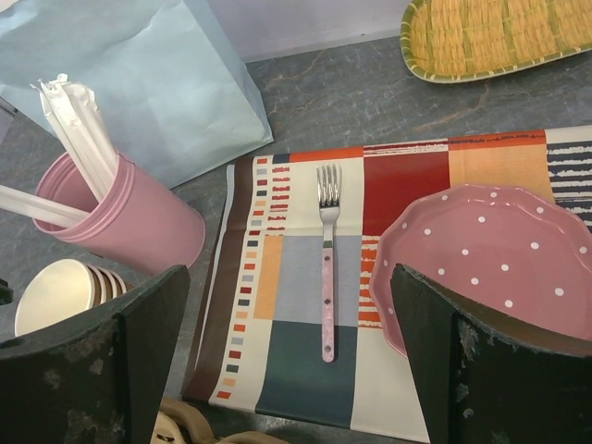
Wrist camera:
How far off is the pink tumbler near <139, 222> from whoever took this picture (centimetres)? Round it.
37 centimetres
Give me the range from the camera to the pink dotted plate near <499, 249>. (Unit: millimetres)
335 millimetres
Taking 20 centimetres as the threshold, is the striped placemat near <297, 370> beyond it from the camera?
yes
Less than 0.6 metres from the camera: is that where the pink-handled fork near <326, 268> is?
yes
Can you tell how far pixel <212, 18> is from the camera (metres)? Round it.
0.38 metres
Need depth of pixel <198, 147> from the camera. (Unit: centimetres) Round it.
46 centimetres
